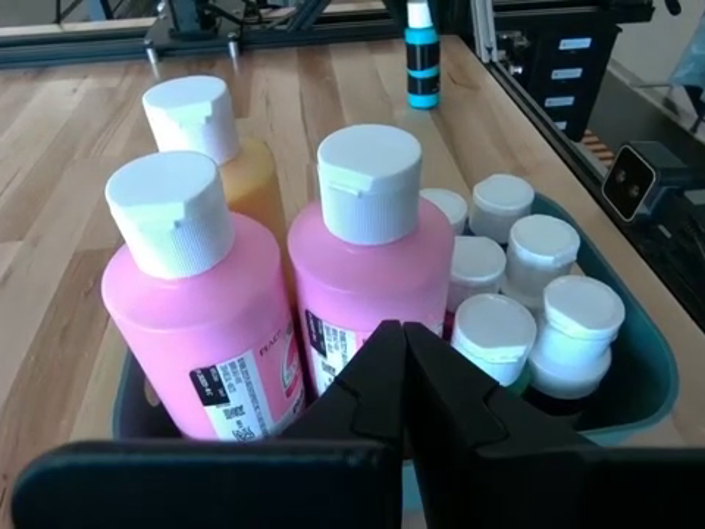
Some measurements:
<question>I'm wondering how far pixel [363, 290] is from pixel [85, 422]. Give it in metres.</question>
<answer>0.208</answer>
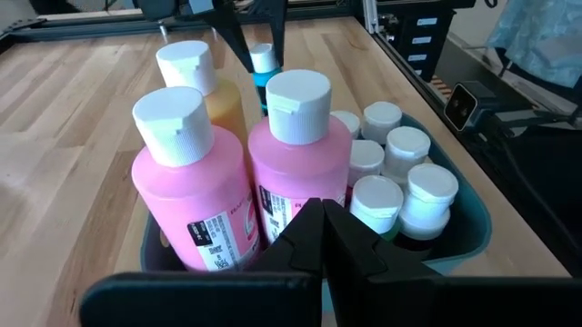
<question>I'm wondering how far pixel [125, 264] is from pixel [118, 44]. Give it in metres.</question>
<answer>0.524</answer>
